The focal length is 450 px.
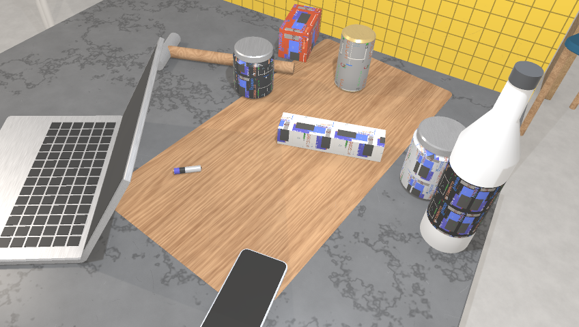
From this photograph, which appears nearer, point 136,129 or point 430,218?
point 136,129

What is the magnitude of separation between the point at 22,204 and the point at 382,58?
2.510 ft

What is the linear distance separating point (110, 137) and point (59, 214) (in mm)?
171

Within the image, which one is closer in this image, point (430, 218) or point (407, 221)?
point (430, 218)

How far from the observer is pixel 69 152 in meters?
0.76

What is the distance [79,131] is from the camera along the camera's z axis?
79.2cm

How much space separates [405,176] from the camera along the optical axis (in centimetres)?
73.9

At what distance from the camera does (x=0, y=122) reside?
2.677 ft

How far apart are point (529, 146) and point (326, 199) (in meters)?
1.54

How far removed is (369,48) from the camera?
86.1cm

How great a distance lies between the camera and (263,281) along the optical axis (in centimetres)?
61.4

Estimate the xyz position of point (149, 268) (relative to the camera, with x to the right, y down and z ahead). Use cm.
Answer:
(-19.5, 14.7, 62.8)

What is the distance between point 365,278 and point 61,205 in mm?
463

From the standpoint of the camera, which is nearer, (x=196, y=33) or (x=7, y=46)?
(x=196, y=33)

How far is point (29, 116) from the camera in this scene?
2.669 feet

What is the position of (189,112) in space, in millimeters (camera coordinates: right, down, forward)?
(-192, -99, 864)

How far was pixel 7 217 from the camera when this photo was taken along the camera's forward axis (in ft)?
2.17

